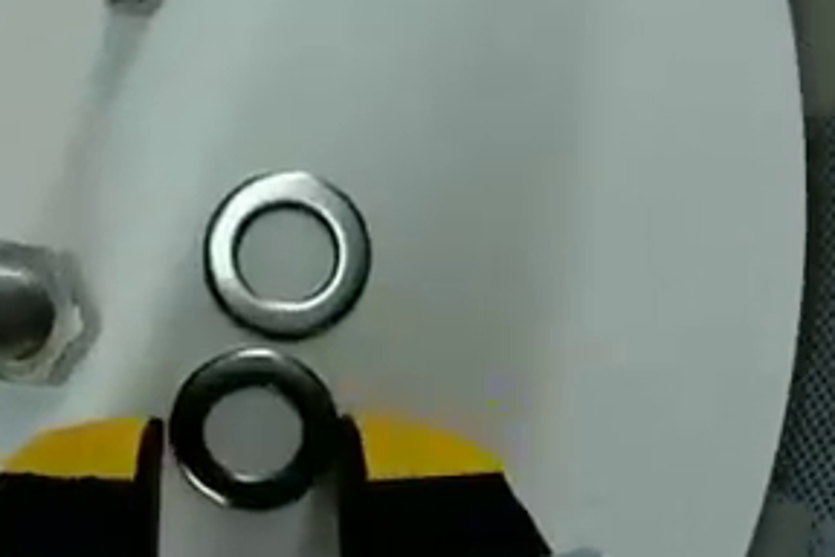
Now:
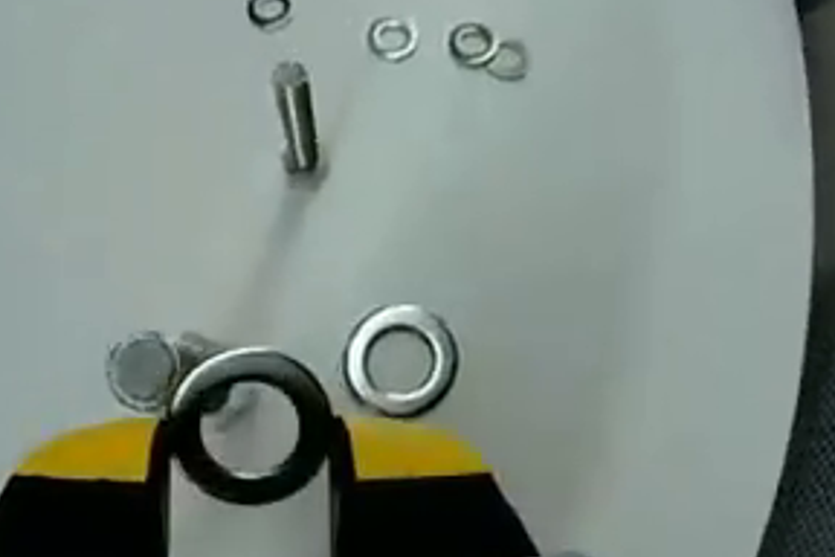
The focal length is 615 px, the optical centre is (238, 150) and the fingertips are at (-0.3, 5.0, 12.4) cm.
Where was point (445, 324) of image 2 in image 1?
[349, 200]
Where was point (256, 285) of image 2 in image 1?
[74, 155]
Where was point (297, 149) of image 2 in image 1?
out of view
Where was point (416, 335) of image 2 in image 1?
[308, 214]
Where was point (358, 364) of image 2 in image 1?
[225, 255]
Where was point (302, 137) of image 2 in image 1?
out of view
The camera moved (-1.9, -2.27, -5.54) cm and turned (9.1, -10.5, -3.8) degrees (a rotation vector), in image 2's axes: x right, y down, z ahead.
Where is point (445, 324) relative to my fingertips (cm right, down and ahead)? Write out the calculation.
Same point in image 1: (349, 200)
Lens distortion: too large to triangulate
Estimated depth ≈ 18.5 cm
Right of the camera ≈ 6.7 cm
Down from the camera ≈ 5.6 cm
From the fingertips = (right, down, depth) − fingertips = (6.7, 5.6, 18.5) − (-0.3, 5.0, 12.4) = (7.0, 0.6, 6.1) cm
Between the fingers? no
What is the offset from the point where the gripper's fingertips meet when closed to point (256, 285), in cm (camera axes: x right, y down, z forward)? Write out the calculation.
Same point in image 1: (74, 155)
Lens distortion: small
Corrected for the turn = (74, 155) rotated by (-9.1, 10.5, 3.8) degrees = (186, 245)
Shift in x = 186 − 256 = -70 px
Pixels from centre = 186 − 238 = -52 px
Depth = (focal length × move right − pixels from centre × move ahead) / shift = (615 × (-1.9) − (-52) × (-5.54)) / (-70) = (-1168.5 − 288.08) / (-70) = -1456.58 / (-70) = 20.8 cm
Right of the camera = (x − centre x) × depth / focal length = (256 − 238) × 20.8 / 615 = 0.6 cm
Down from the camera = (y − centre y) × depth / focal length = (285 − 150) × 20.8 / 615 = 4.6 cm
From the fingertips = (right, down, depth) − fingertips = (0.6, 4.6, 20.8) − (-0.3, 5.0, 12.4) = (0.9, -0.4, 8.4) cm
Between the fingers? no
